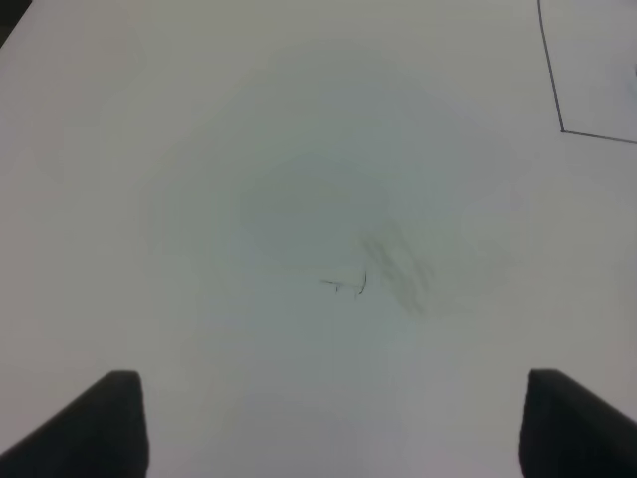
Prompt: Could you estimate how far the spot at column 482, row 66 is from the camera in cm? Number only.
Response: 56.6

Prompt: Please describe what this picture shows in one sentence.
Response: The picture shows a pale, mostly bare surface with a few small black marks, a faint grey smudge and thin dark lines at the upper right, with two black gripper fingers at the lower corners.

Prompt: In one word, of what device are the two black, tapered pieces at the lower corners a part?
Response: Gripper

Prompt: camera-to-scuff at pixel column 399, row 269 minus camera-to-spot at column 196, row 405 in cm? Number only.
Response: 7.3

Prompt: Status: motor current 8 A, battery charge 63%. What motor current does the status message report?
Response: 8 A

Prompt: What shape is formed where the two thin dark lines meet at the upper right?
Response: An angular corner

Prompt: In terms of depth, which comes first from the camera: the spot at column 124, row 37 or the spot at column 381, row 240?
Response: spot at column 381, row 240

